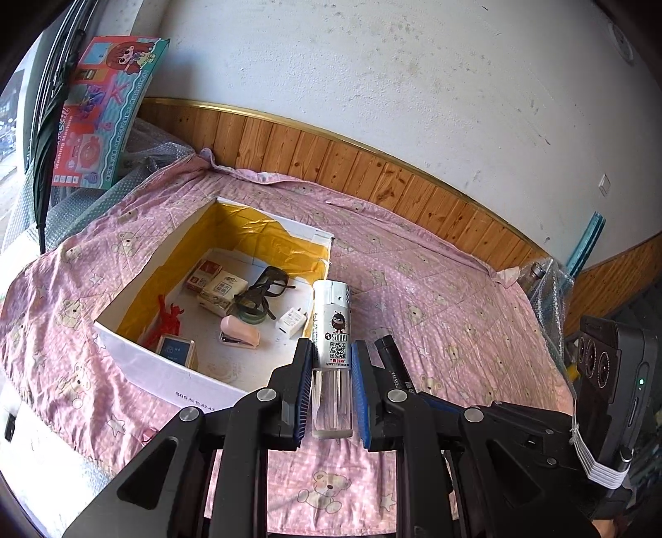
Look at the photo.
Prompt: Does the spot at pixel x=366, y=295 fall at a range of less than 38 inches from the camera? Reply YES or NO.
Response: YES

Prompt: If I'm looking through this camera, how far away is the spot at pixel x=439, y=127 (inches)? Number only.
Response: 24.7

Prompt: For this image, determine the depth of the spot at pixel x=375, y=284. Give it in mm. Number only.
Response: 579

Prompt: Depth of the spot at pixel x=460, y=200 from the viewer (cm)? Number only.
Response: 76.8

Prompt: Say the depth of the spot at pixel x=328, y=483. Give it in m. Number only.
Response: 0.232

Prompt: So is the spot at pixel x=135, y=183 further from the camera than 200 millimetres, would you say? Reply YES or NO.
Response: YES

